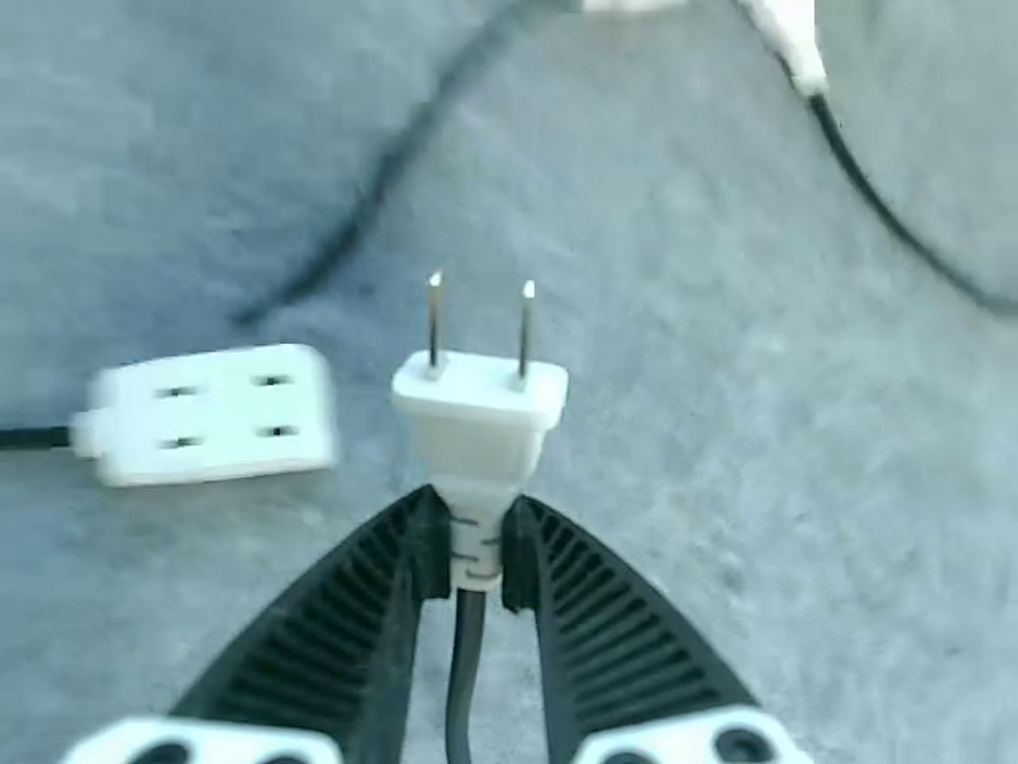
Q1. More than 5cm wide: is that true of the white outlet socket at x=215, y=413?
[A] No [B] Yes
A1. [A]

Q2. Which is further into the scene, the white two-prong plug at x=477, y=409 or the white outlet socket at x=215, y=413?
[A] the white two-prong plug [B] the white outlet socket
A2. [B]

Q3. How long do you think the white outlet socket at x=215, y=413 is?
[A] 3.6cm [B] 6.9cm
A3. [B]

